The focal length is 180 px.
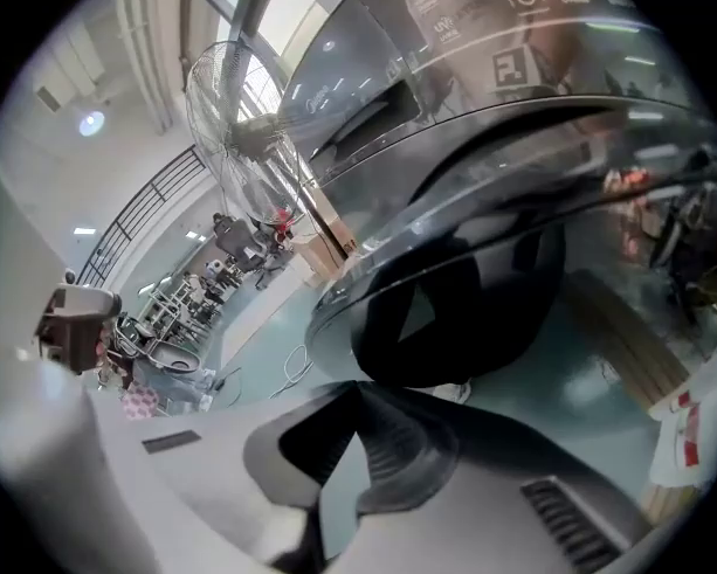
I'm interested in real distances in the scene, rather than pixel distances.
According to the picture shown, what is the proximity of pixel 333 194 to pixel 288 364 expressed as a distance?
1.17m

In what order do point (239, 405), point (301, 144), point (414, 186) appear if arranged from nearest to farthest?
point (414, 186) < point (301, 144) < point (239, 405)

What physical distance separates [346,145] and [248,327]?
227.6 centimetres

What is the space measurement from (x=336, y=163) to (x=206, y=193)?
5378 millimetres

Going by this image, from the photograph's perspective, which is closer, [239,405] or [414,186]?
[414,186]

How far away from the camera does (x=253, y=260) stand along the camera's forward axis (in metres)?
2.27

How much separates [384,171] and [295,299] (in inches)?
66.39

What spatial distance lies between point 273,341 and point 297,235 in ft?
3.00

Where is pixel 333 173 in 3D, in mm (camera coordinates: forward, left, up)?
(192, 30, 137)

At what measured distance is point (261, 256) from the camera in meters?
2.33

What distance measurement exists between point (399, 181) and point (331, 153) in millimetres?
89

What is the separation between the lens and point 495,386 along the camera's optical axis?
0.32 m

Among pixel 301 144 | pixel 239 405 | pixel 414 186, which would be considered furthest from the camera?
pixel 239 405

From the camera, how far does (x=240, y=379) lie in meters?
1.26

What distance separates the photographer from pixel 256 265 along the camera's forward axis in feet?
7.65

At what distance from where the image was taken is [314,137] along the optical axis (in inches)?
6.43

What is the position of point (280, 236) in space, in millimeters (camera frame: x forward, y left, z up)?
(2700, 1277, 824)

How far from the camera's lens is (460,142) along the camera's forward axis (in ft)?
0.28

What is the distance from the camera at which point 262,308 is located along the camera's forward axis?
80.72 inches

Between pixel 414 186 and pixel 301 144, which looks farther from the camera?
pixel 301 144

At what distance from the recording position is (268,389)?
1011 mm

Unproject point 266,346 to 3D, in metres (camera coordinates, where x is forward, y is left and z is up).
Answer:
(1.392, 0.804, -0.515)
